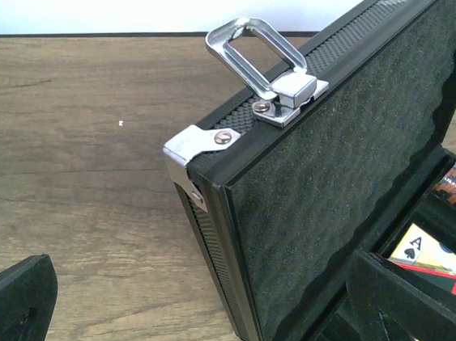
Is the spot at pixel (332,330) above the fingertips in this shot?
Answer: No.
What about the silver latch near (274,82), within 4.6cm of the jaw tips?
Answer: No.
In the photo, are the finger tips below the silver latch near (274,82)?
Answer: Yes.
